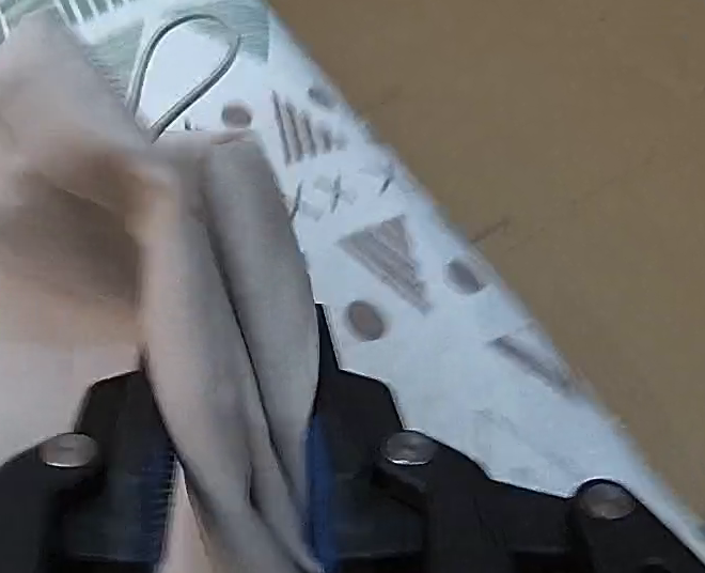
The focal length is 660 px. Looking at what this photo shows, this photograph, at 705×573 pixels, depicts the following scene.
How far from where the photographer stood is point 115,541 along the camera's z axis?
72 mm

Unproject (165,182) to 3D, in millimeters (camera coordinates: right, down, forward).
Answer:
(-34, -19, 115)

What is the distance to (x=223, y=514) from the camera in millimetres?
96

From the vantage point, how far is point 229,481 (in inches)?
3.83

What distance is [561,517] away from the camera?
82 mm

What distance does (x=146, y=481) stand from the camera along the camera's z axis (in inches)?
3.29

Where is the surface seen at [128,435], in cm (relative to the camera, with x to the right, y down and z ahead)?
(-3.2, 2.3, 9.1)

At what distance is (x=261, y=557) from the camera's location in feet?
0.32

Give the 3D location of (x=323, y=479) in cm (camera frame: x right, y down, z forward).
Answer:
(-0.3, 2.7, 9.0)

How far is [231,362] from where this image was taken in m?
0.10

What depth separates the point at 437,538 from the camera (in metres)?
0.08

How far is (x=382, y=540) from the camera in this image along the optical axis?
8.1 cm

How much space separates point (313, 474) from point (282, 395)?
1.7 centimetres

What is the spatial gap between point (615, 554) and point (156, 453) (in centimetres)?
6.3
